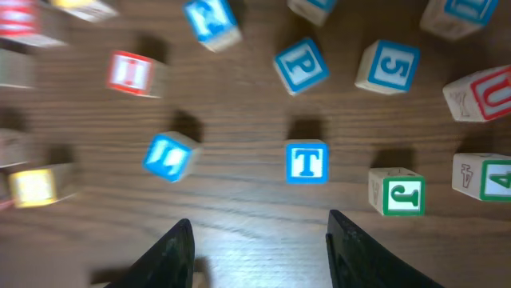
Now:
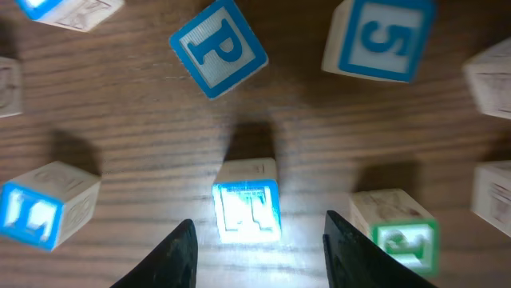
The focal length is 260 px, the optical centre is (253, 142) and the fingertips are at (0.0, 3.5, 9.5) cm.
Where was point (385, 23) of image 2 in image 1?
[394, 58]
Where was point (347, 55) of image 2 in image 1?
[373, 73]
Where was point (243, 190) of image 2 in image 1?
[305, 150]
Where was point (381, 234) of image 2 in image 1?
[390, 186]
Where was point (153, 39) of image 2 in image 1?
[252, 59]
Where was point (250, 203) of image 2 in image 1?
[309, 159]
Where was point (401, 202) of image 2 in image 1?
[403, 171]
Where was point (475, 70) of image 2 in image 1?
[447, 91]
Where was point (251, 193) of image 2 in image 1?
[310, 152]
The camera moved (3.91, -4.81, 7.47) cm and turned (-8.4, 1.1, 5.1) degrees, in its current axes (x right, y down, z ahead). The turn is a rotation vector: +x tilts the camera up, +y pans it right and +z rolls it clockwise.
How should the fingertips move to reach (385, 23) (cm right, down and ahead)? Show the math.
Match in image 1: (394, 58)
Lens distortion: small
With the camera's turn undone = (394, 58) rotated by (8.4, -1.1, -5.1) degrees = (386, 2)
Disparity in y = 2 - 23 = -21 px
Pixels from centre = 2 - 142 = -140 px
Depth = (focal length * move down - pixels from centre * move ahead) / disparity = (260 * (-4.81) - (-140) * 7.47) / (-21) = (-1250.6 - (-1045.8)) / (-21) = -204.8 / (-21) = 9.8 cm
Right of the camera = (x - centre x) * depth / focal length = (385 - 253) * 9.8 / 260 = 5.0 cm
Down from the camera = (y - centre y) * depth / focal length = (23 - 142) * 9.8 / 260 = -4.5 cm
From the fingertips = (right, down, depth) - fingertips = (5.0, -4.5, 9.8) - (0.0, 3.5, 9.5) = (5.0, -8.0, 0.3) cm
Between the fingers? no
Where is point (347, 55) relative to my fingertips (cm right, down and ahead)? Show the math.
Match in image 1: (373, 73)
Lens distortion: small
With the camera's turn undone = (373, 73) rotated by (8.4, -1.1, -5.1) degrees = (365, 20)
Disparity in y = 20 - 55 = -35 px
Pixels from centre = 20 - 142 = -122 px
Depth = (focal length * move down - pixels from centre * move ahead) / disparity = (260 * (-4.81) - (-122) * 7.47) / (-35) = (-1250.6 - (-911.34)) / (-35) = -339.26 / (-35) = 9.7 cm
Right of the camera = (x - centre x) * depth / focal length = (347 - 253) * 9.7 / 260 = 3.5 cm
Down from the camera = (y - centre y) * depth / focal length = (55 - 142) * 9.7 / 260 = -3.2 cm
From the fingertips = (right, down, depth) - fingertips = (3.5, -3.2, 9.7) - (0.0, 3.5, 9.5) = (3.5, -6.7, 0.2) cm
Between the fingers? no
